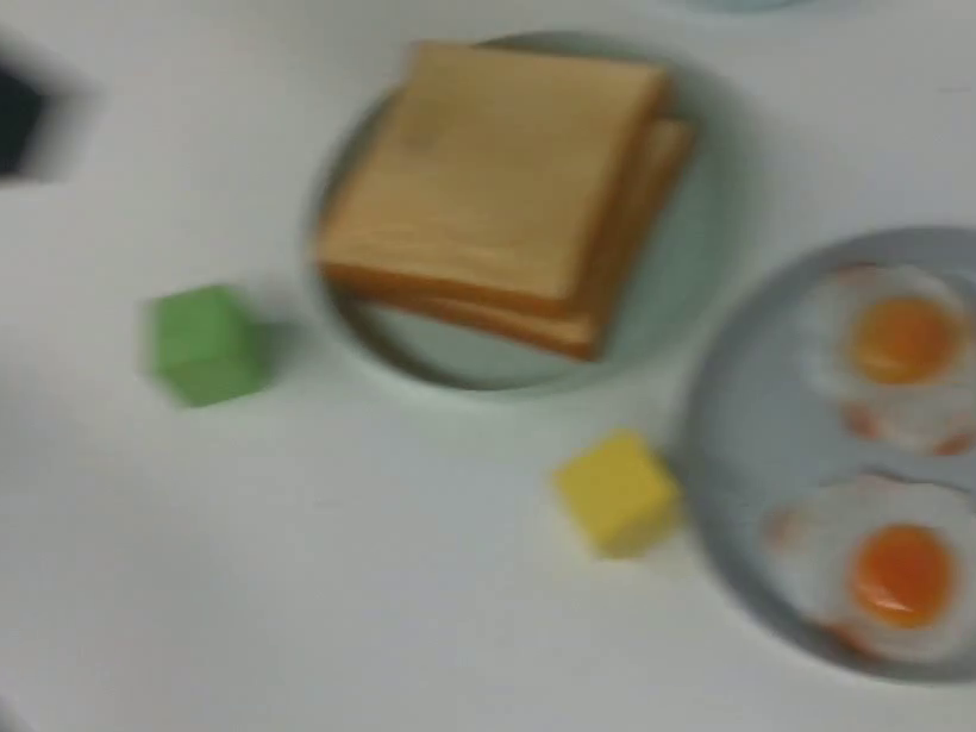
**Question:** If this photo were mirrored horizontally, which would appear on the left, the yellow cube seen at (614, 483) or the green cube seen at (207, 337)?
**Answer:** The yellow cube

**Question:** For a person standing opposite the camera and facing it, which side of the yellow cube seen at (614, 483) is the green cube seen at (207, 337) on from their point of view, left or right?
**Answer:** Right

**Question:** If your eyes travel down the frame, which of the green cube seen at (207, 337) or the yellow cube seen at (614, 483) is the final one they meet?
**Answer:** The yellow cube

